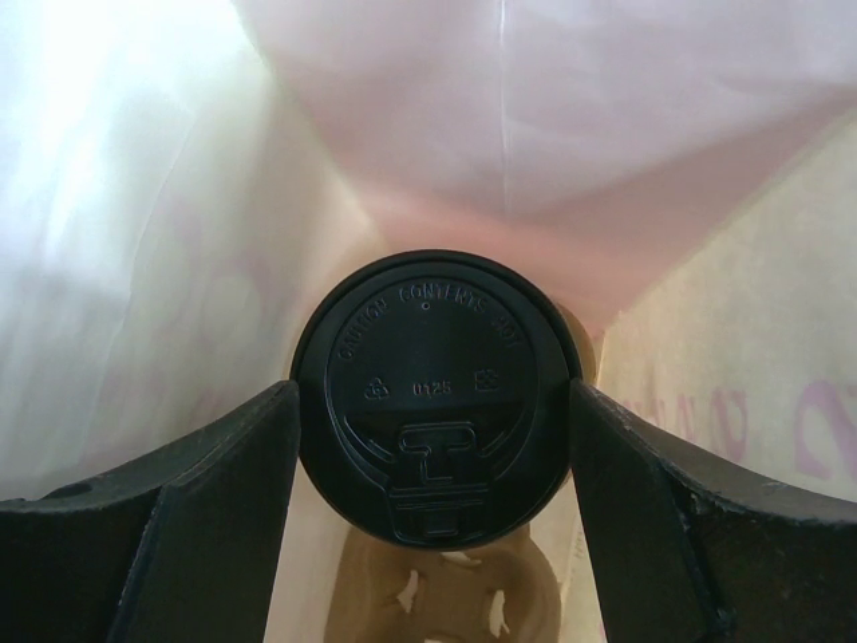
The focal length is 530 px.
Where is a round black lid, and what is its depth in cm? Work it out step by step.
Pixel: (435, 362)
Opposite edges: (412, 546), (452, 253)
Size in pixels = sqrt((452 - 412)**2 + (546 - 253)**2) = 296 px
True size ~ 8.0 cm
Distance = focal length * true size / size in pixels = 530 * 8.0 / 296 = 14.3 cm
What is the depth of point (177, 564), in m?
0.076
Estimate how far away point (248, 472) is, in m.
0.104
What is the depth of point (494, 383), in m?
0.142
